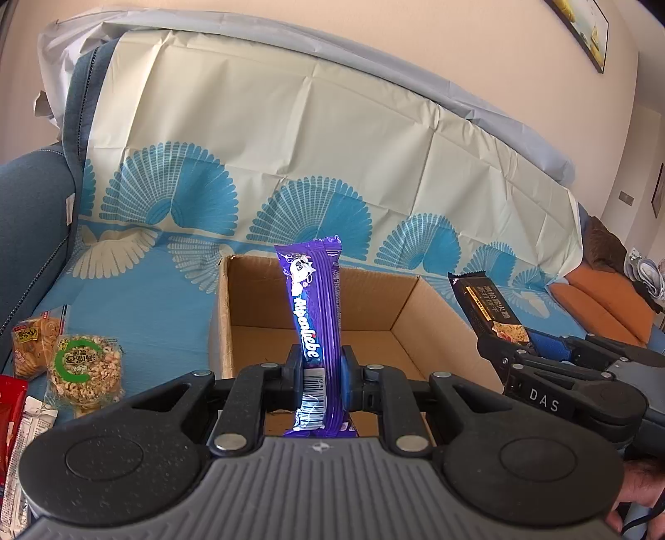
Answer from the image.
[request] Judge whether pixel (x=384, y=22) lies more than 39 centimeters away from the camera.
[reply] Yep.
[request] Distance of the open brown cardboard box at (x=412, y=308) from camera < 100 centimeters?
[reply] Yep.
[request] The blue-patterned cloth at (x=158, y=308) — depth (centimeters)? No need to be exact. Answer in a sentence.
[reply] The distance from the camera to the blue-patterned cloth at (x=158, y=308) is 40 centimeters.
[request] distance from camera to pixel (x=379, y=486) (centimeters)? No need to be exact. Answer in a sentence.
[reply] The camera is separated from pixel (x=379, y=486) by 5 centimeters.
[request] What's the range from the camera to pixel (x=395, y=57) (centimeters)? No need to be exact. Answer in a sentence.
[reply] Along the camera's viewing axis, pixel (x=395, y=57) is 65 centimeters out.
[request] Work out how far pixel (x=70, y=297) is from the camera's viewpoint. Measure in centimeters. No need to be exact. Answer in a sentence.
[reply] Along the camera's viewing axis, pixel (x=70, y=297) is 34 centimeters out.
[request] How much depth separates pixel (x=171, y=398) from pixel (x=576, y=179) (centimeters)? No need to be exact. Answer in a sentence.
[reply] How much farther pixel (x=576, y=179) is than pixel (x=171, y=398) from the camera: 96 centimeters.
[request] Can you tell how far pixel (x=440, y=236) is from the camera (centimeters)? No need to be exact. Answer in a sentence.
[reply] The distance from the camera to pixel (x=440, y=236) is 76 centimeters.
